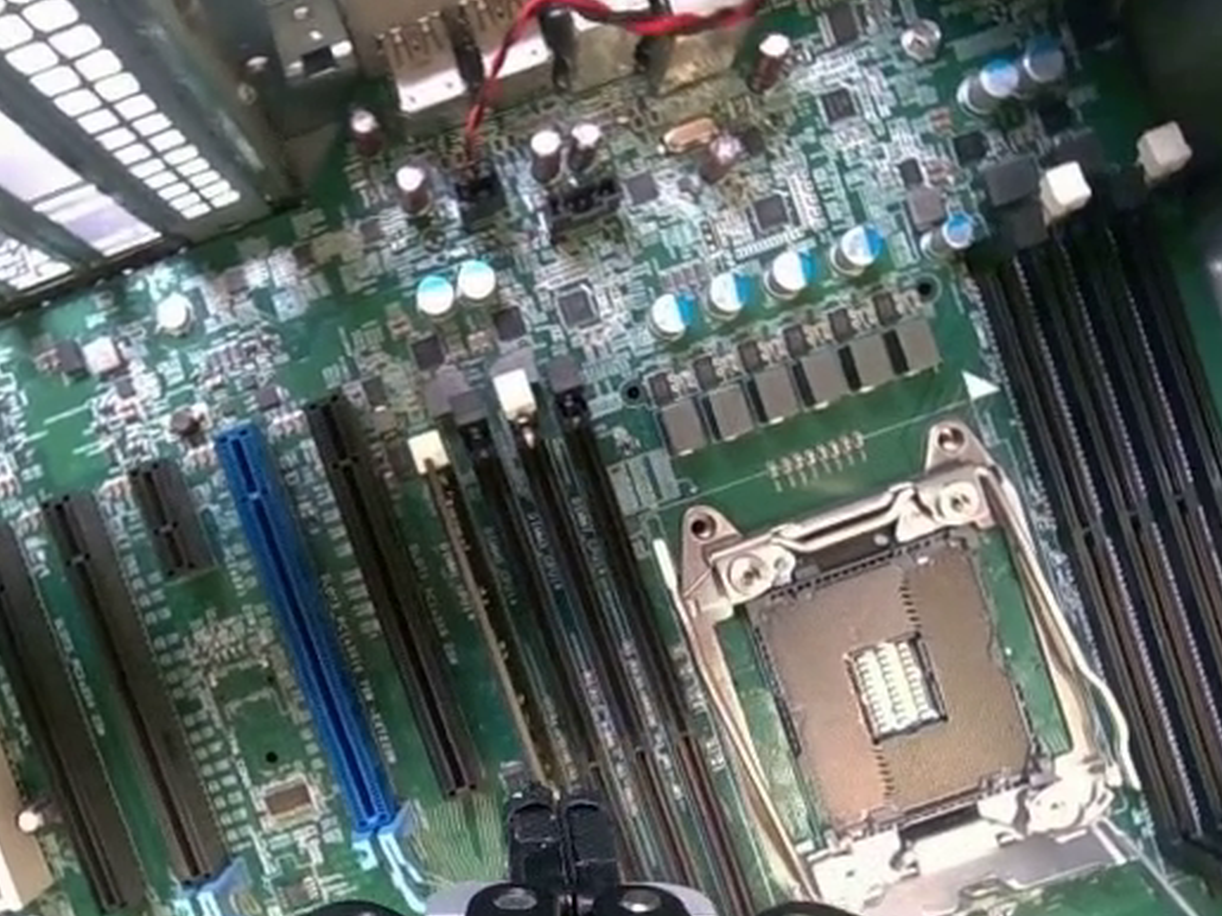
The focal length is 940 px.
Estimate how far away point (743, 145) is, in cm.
19.9
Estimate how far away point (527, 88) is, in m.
0.20
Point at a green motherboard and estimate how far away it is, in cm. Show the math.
Pixel: (107, 385)
Edges: (375, 157), (705, 888)
Size in pixels = sqrt((705 - 375)**2 + (888 - 157)**2) = 802 px
Actual size ~ 17.6 cm
Distance from the camera = focal length * actual size / size in pixels = 940 * 17.6 / 802 = 20.6 cm
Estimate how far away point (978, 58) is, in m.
0.20
